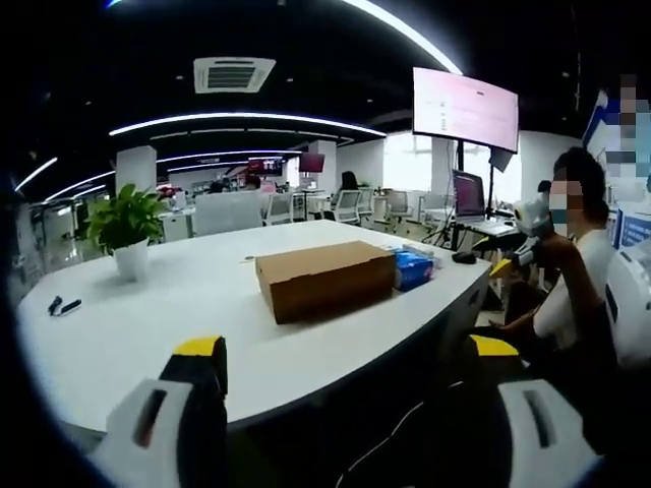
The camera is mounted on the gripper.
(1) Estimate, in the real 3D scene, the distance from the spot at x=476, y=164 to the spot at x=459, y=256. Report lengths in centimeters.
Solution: ~429 centimeters.
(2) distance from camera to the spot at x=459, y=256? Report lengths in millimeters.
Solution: ~706 millimeters.
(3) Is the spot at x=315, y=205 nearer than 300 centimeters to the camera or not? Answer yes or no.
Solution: No.
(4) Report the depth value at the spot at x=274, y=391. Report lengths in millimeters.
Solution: ~230 millimeters.
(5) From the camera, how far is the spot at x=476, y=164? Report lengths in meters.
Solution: ~3.69 meters.
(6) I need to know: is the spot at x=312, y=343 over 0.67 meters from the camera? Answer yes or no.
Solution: No.
